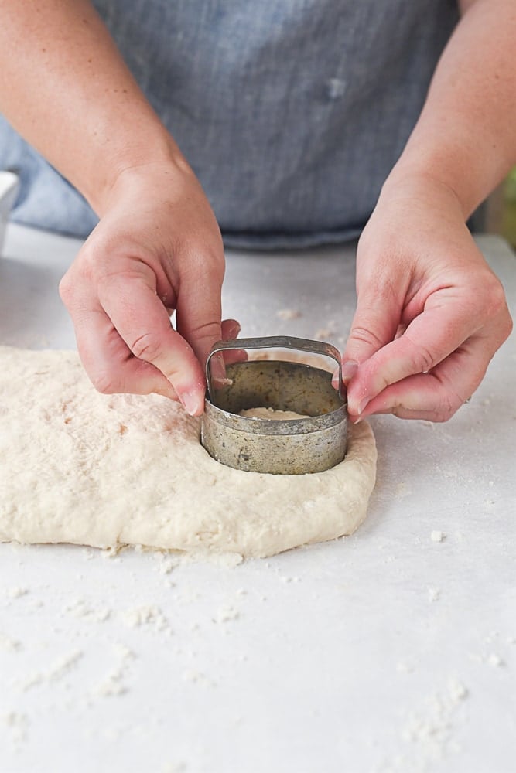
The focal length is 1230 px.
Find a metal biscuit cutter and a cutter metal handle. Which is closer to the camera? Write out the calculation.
Metal biscuit cutter: at (278, 396), depth ≈ 58.7 cm
Cutter metal handle: at (274, 345), depth ≈ 52.1 cm
Compare the depths: 52.1 < 58.7
Answer: cutter metal handle
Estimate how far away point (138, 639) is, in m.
0.483
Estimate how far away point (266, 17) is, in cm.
69.8
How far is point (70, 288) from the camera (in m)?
0.545
